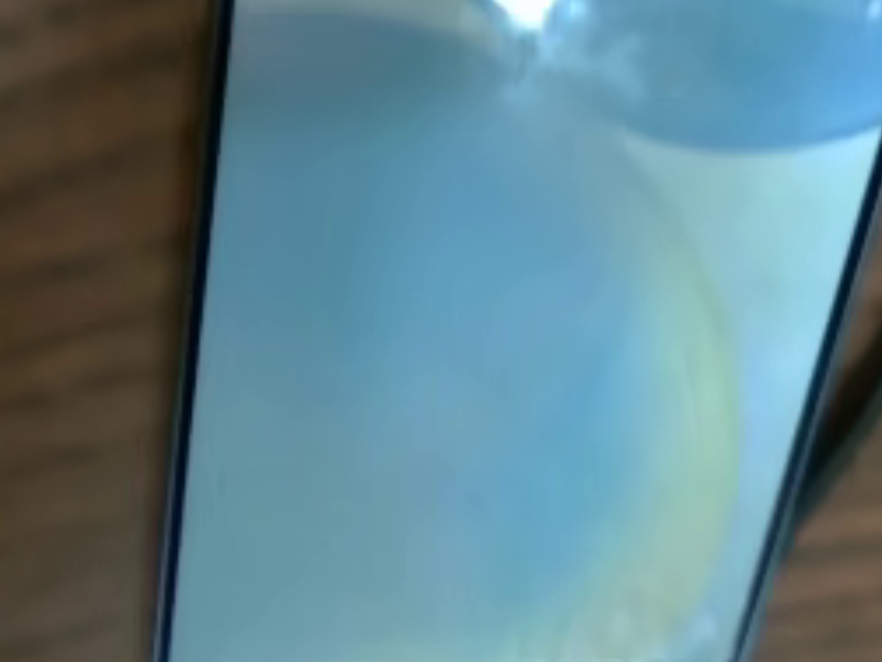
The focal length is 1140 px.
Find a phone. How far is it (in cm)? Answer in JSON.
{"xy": [565, 78], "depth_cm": 12.2}
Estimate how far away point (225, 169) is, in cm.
12.2
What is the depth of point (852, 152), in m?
0.126
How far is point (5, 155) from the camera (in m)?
0.125
